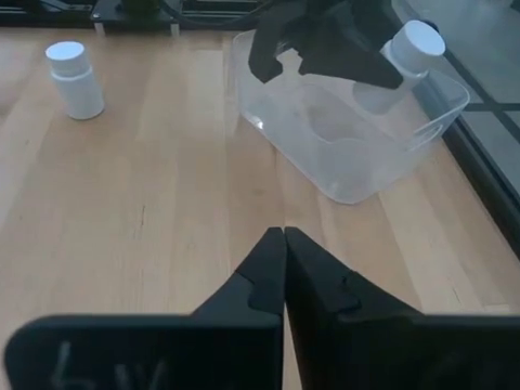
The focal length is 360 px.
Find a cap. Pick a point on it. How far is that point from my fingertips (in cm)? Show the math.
Where the fingertips would meet: at (281, 258), depth ≈ 10.9 cm
Cap: at (417, 47), depth ≈ 26.0 cm
Forward = object depth - fingertip depth = 26.0 - 10.9 = 15.1 cm
Right of the fingertips ≈ 11.5 cm
Down from the fingertips ≈ -13.0 cm
Total distance = √(forward² + right² + down²) = √(15.1² + 11.5² + (-13.0)²) = 23.0 cm
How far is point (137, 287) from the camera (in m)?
0.26
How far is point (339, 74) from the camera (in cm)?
28.7
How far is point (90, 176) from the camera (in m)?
0.33
